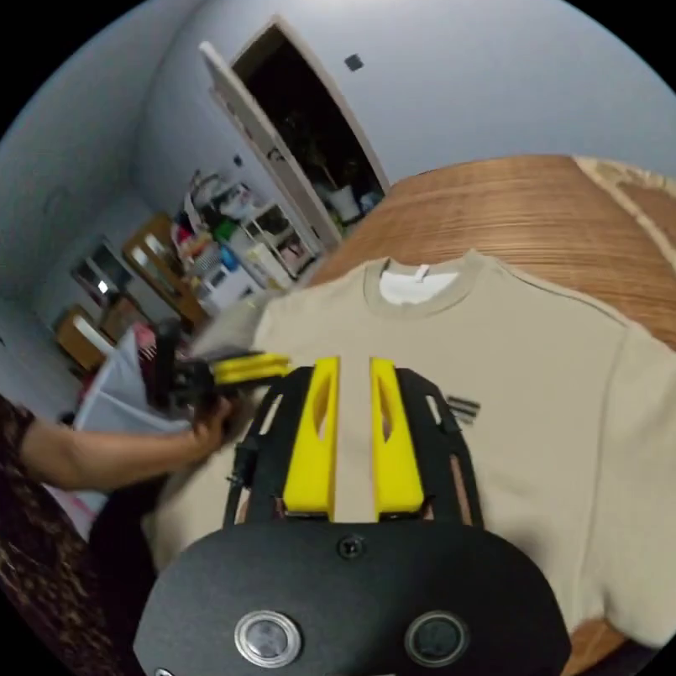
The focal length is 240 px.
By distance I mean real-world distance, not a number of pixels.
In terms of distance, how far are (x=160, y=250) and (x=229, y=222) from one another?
7.433 feet

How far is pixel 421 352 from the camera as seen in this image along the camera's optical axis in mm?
280

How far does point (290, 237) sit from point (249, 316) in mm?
1888

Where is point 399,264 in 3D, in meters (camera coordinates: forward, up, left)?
(0.443, 0.147, -0.117)

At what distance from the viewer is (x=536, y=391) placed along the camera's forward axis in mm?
166

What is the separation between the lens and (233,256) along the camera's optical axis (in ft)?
8.030

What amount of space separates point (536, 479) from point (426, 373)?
0.528ft

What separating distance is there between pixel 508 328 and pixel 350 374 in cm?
21.2

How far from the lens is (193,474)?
365 mm

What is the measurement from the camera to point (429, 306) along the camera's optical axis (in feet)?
1.067

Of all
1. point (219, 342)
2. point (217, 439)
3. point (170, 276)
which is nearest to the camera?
point (217, 439)

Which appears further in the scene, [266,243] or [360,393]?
[266,243]

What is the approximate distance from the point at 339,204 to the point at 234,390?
3350mm

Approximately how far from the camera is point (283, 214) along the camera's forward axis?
7.911 feet

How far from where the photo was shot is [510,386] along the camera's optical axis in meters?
0.186

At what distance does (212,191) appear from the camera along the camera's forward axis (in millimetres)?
2187

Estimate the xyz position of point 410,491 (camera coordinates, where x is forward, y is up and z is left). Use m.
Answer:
(0.057, -0.044, -0.021)

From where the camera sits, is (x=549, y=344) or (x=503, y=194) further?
(x=503, y=194)

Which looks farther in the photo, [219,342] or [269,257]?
[269,257]

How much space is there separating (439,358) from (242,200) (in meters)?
2.741

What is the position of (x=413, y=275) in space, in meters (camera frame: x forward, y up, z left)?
(0.397, 0.112, -0.131)

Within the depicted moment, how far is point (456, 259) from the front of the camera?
35.3cm

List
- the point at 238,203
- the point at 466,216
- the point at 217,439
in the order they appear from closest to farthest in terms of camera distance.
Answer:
the point at 217,439, the point at 466,216, the point at 238,203
